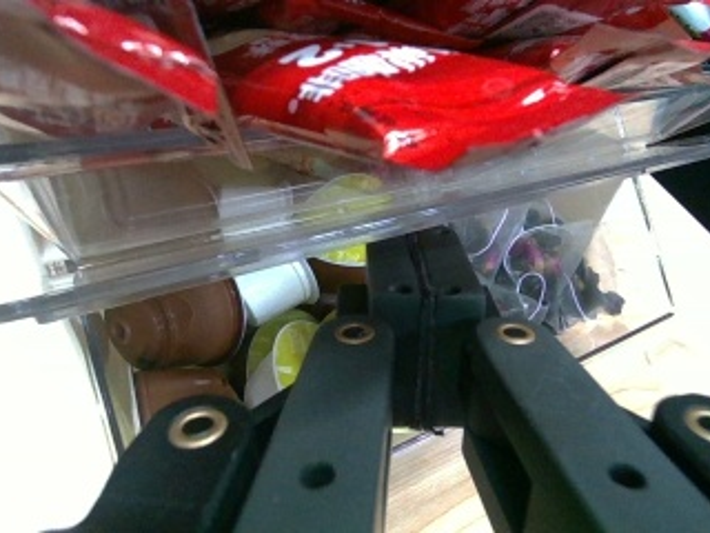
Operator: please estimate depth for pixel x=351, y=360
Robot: about 72 millimetres
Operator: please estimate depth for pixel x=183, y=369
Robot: about 167 millimetres
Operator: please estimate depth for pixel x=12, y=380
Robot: about 230 millimetres
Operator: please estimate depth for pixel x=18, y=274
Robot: about 260 millimetres
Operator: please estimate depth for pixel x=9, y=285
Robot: about 255 millimetres
